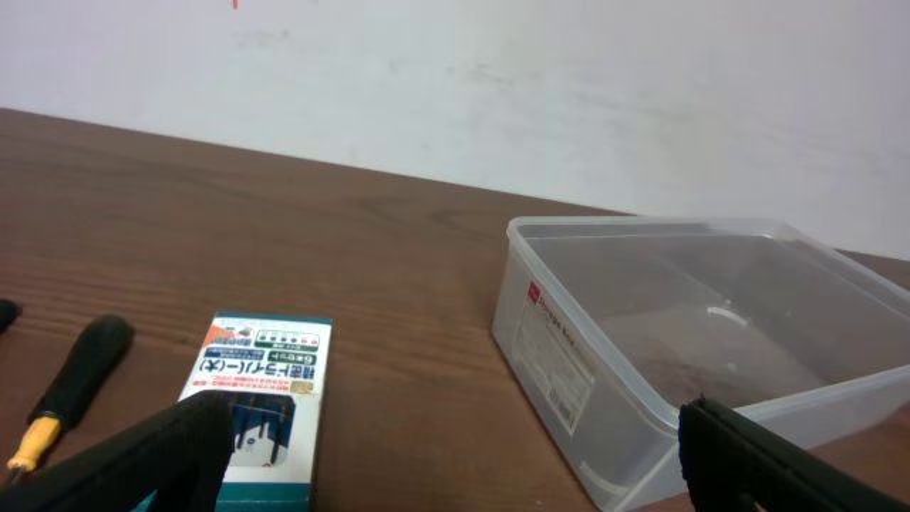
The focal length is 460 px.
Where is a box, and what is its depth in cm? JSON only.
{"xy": [661, 310], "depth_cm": 44.3}
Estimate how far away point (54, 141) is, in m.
0.503
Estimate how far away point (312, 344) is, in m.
0.298
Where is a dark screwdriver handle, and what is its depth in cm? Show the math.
Location: (105, 339)
Edges: (53, 417), (119, 317)
Apparent size = √((119 − 53)² + (417 − 317)²) = 120 px
Real size ≈ 7.1 cm
Depth = focal length × real size / apparent size = 460 × 7.1 / 120 = 27.2 cm
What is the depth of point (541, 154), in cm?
60.3
